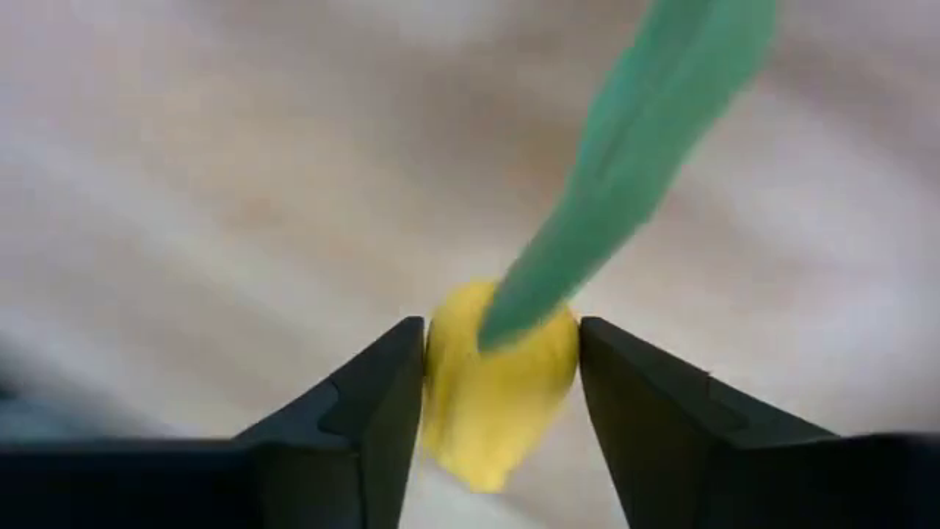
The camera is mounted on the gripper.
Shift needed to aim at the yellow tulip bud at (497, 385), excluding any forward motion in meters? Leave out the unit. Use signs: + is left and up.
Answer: +0.004, -0.004
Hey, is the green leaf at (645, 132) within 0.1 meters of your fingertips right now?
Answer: Yes.
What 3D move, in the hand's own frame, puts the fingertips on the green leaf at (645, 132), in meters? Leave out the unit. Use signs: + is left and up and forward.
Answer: -0.043, +0.041, +0.052
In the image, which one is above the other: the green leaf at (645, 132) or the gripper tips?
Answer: The green leaf at (645, 132).
